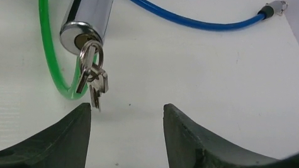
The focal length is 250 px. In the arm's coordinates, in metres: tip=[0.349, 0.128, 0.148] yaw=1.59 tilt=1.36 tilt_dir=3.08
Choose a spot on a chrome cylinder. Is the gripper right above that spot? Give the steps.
Chrome cylinder: at (87, 7)
Where the gripper would land: (83, 152)
Offset right in the image: about -0.034 m
Offset up in the image: about 0.034 m
Image right, in the arm's axes = (cos(yaw), sin(yaw)) = (cos(1.59), sin(1.59)) = (-0.019, 1.000)
Image up, in the arm's axes = (-sin(yaw), cos(yaw)) = (-1.000, -0.019)
Move = offset right * image right + offset up * image up = -0.034 * (-0.019, 1.000) + 0.034 * (-1.000, -0.019) = (-0.033, -0.035) m
Goal = tip + move = (0.349, 0.128) + (-0.033, -0.035) = (0.316, 0.093) m
Length of the move = sqrt((-0.033)^2 + (-0.035)^2) = 0.048 m
Lined up (within 0.02 m)? 0.048 >= 0.02, so no
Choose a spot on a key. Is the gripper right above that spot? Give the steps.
Key: at (88, 51)
Where the gripper would land: (83, 152)
Offset right in the image: about -0.031 m (as if seen from straight overhead; perspective puts the point's pixel right of the landing spot)
Offset up in the image: about 0.012 m
Image right, in the arm's axes = (cos(yaw), sin(yaw)) = (cos(1.59), sin(1.59)) = (-0.019, 1.000)
Image up, in the arm's axes = (-sin(yaw), cos(yaw)) = (-1.000, -0.019)
Move = offset right * image right + offset up * image up = -0.031 * (-0.019, 1.000) + 0.012 * (-1.000, -0.019) = (-0.011, -0.031) m
Goal = tip + move = (0.349, 0.128) + (-0.011, -0.031) = (0.338, 0.097) m
Length of the move = sqrt((-0.011)^2 + (-0.031)^2) = 0.033 m
Lined up (within 0.02 m)? 0.033 >= 0.02, so no
